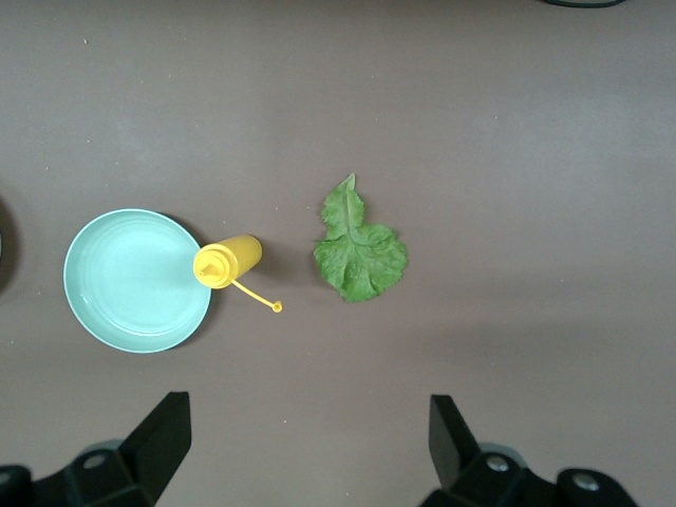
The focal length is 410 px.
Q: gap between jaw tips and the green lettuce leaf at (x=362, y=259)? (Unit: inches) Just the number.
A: 15.7
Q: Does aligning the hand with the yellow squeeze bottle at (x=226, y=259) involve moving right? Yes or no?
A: No.
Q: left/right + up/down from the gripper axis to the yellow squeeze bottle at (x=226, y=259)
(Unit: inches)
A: left by 4.1, up by 1.0
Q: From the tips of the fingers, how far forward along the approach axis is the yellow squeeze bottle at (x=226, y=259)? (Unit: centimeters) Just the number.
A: 25.8
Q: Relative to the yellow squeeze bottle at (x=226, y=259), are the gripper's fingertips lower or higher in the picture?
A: Lower.
